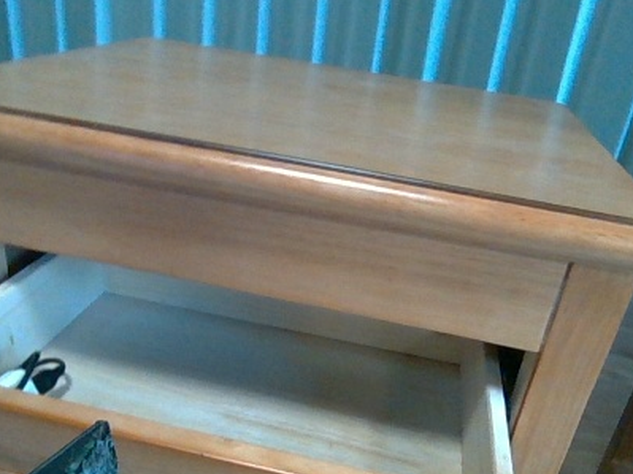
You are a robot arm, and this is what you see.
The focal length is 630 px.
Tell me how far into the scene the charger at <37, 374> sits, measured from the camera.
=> Measured from the camera, the charger at <37, 374> is 42.7 cm away.
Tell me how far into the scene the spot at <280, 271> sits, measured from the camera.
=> Measured from the camera, the spot at <280, 271> is 38.7 cm away.
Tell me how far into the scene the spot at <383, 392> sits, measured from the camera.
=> Measured from the camera, the spot at <383, 392> is 49.6 cm away.
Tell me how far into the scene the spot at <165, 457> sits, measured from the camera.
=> Measured from the camera, the spot at <165, 457> is 27.1 cm away.
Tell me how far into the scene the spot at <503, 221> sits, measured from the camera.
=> Measured from the camera, the spot at <503, 221> is 34.3 cm away.
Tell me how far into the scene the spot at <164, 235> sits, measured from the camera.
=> Measured from the camera, the spot at <164, 235> is 39.1 cm away.
